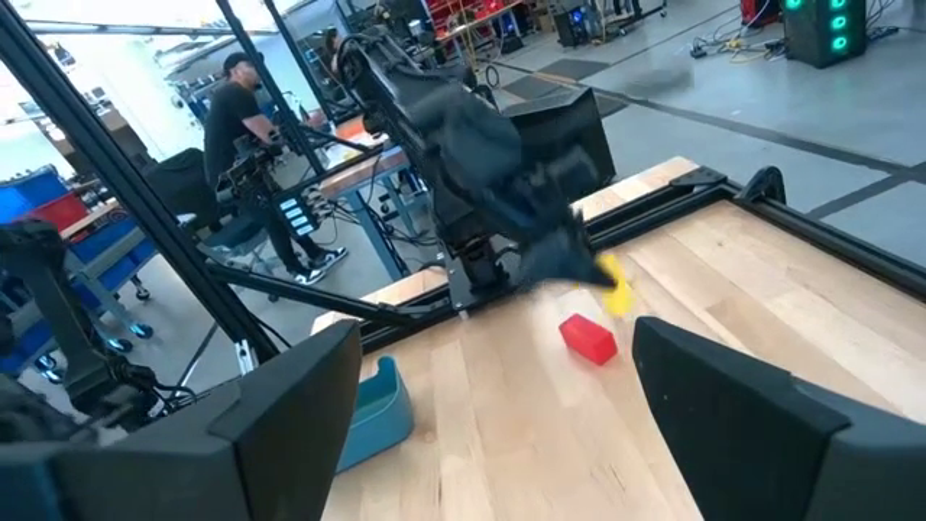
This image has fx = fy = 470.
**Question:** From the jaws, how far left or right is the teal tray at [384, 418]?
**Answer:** 9.4 cm to the left.

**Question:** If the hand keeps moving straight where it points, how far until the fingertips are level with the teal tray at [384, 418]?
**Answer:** Close to 32.3 cm.

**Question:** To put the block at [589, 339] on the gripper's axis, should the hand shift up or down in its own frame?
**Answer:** In the gripper's frame, the vertical direction toward the block at [589, 339] is down.

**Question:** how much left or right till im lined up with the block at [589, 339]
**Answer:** For the block at [589, 339]: 13.1 cm to the right.

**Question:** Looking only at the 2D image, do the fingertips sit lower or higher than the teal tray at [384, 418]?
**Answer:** In the 2D image, the fingertips appear higher than the teal tray at [384, 418].

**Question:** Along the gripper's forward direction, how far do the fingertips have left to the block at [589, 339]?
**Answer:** Around 35.5 cm forward.

